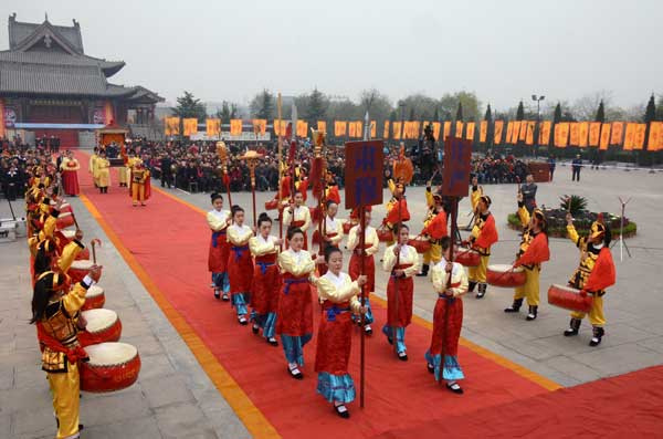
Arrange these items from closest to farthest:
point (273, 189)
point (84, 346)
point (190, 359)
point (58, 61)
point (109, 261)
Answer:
point (84, 346) → point (190, 359) → point (109, 261) → point (273, 189) → point (58, 61)

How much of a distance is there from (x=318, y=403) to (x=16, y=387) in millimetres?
3159

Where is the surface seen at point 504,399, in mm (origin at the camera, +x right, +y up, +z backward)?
(1759, -1832, -5289)

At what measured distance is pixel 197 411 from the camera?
5.00 meters

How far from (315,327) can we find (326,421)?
2.39 meters

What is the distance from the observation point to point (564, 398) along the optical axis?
203 inches

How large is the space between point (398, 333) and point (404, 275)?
0.71m

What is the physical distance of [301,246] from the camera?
5.72 m

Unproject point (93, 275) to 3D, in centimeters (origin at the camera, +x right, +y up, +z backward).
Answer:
(-200, -47, -437)

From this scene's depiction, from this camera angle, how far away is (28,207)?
959 centimetres

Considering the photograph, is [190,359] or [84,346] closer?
[84,346]

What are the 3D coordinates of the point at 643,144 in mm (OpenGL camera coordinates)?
(19901, 4790, -33156)

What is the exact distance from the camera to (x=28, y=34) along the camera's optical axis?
4819 centimetres

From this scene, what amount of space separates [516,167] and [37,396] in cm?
2739

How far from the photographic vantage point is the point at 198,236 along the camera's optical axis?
516 inches

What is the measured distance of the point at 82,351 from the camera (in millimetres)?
4371

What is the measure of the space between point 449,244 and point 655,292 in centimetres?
529

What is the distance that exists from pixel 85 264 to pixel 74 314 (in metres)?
3.05

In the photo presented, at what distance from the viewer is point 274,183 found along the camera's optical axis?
23.2 m

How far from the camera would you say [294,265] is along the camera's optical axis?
5641 mm

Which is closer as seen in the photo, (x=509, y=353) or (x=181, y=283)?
(x=509, y=353)

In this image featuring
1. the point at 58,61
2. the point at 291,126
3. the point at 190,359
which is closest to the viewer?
the point at 190,359

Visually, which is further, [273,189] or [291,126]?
[273,189]
